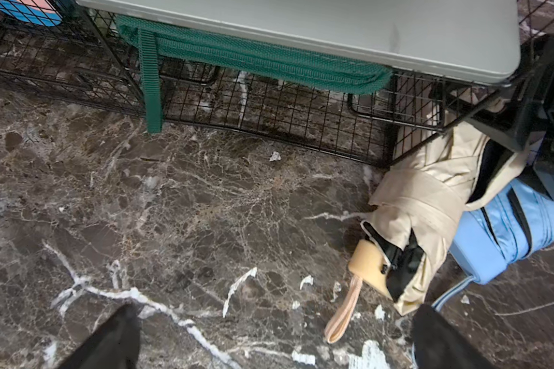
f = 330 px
Q1. Under 10 in from my fingertips to the beige umbrella seen at (428, 190)? Format: JSON
A1. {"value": true}

Q2. Under 6 in from my fingertips to the light blue umbrella seen at (515, 231)? Format: JSON
A2. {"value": false}

